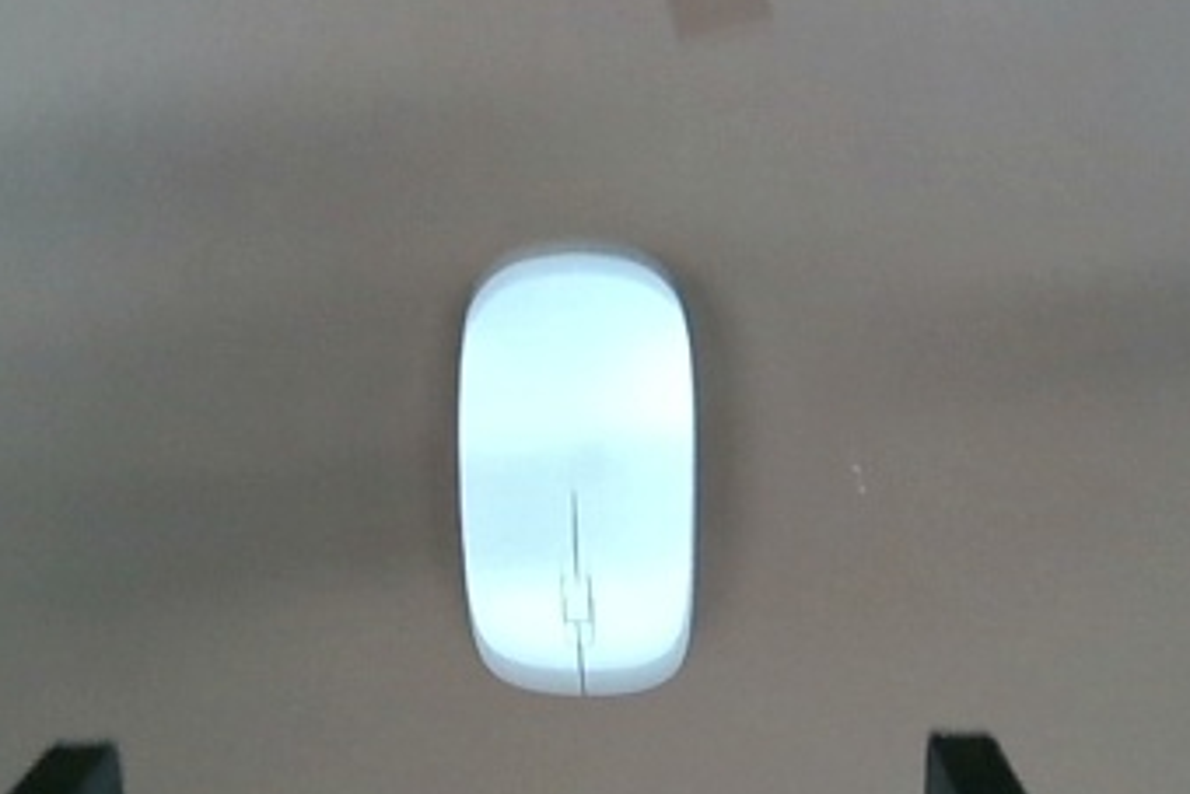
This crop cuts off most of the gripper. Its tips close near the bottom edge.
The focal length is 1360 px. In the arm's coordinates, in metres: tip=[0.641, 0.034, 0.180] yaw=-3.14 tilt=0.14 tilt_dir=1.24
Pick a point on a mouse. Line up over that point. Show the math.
Mouse: at (575, 526)
Where the gripper would land: (608, 341)
Offset right in the picture ≈ -0.009 m
Offset up in the picture ≈ -0.045 m
Picture right, in the arm's axes = (cos(yaw), sin(yaw)) = (cos(-3.14), sin(-3.14)) = (-1.000, -0.002)
Picture up, in the arm's axes = (-sin(yaw), cos(yaw)) = (0.002, -1.000)
Move = offset right × picture right + offset up × picture up = -0.009 × (-1.000, -0.002) + (-0.045) × (0.002, -1.000) = (0.009, 0.045) m
New position = tip + move = (0.641, 0.034) + (0.009, 0.045) = (0.650, 0.079) m
Length of the move = √(0.009² + 0.045²) = 0.046 m
Lined up already (within 0.02 m)? 0.046 ≥ 0.02, so no
